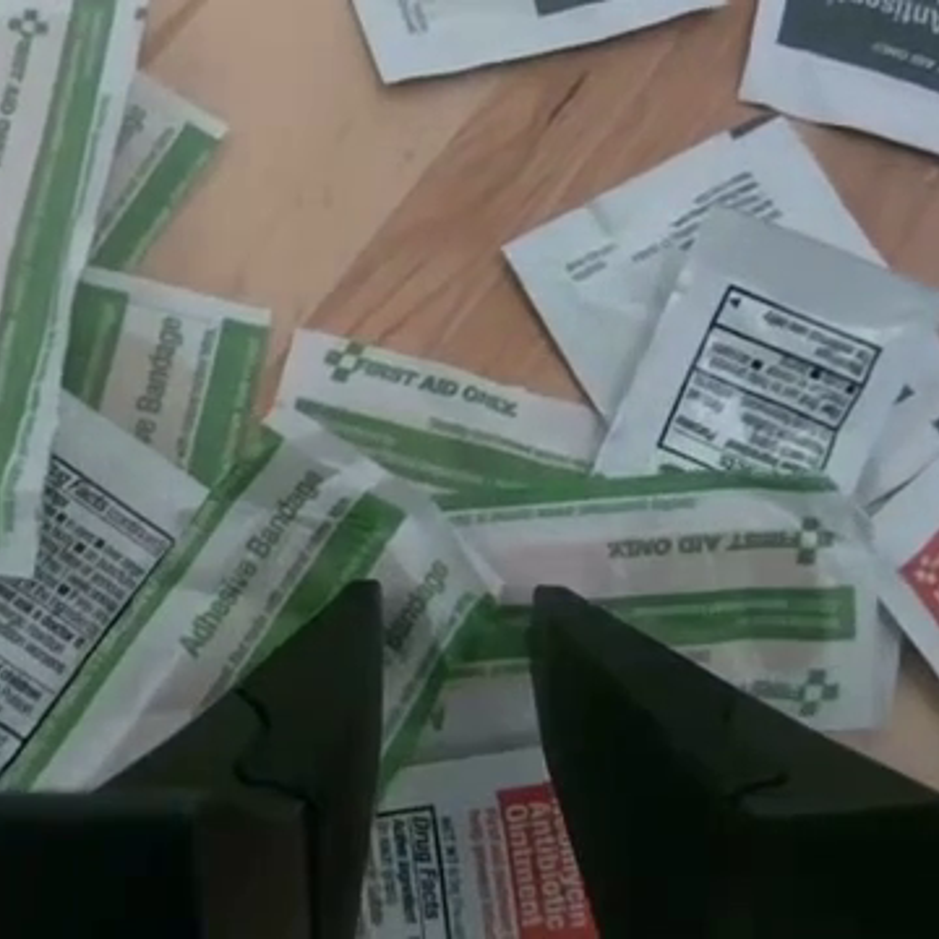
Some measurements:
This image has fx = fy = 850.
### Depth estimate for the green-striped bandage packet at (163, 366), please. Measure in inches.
approx. 4.6in

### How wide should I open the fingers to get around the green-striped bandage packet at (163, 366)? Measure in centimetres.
approx. 2.6cm

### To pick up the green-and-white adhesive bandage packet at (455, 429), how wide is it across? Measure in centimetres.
approx. 1.7cm

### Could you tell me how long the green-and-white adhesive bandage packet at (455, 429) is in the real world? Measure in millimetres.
approx. 44mm

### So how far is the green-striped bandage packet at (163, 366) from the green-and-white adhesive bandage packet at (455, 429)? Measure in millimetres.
approx. 41mm

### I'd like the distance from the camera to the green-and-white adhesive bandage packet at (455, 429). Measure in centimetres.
approx. 11.6cm

